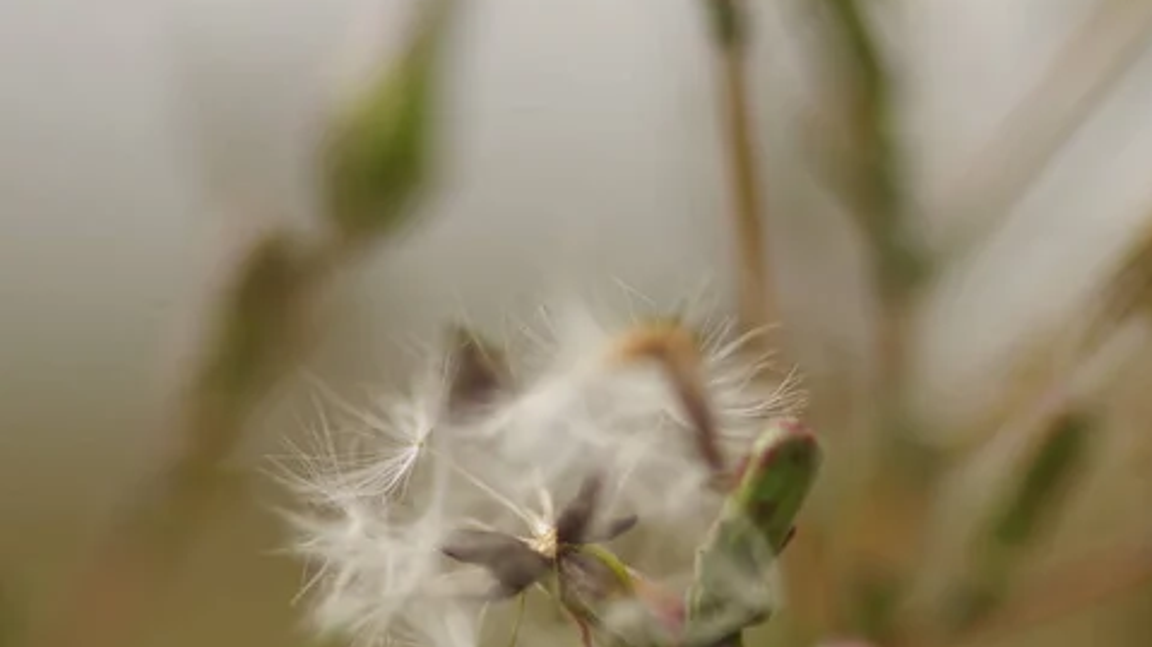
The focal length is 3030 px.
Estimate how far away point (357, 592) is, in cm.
12.3
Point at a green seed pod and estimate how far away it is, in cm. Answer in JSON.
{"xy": [749, 539], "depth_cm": 11.3}
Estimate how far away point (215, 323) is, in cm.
14.7
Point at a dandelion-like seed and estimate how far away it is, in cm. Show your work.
Position in the image: (527, 515)
Opposite edges: (340, 640), (758, 357)
Size in the image = sqrt((758 - 340)^2 + (640 - 357)^2) = 505 px
Real size ≈ 2.1 cm
Depth = focal length * real size / size in the image = 3030 * 2.1 / 505 = 12.6 cm
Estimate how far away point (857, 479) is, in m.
0.157
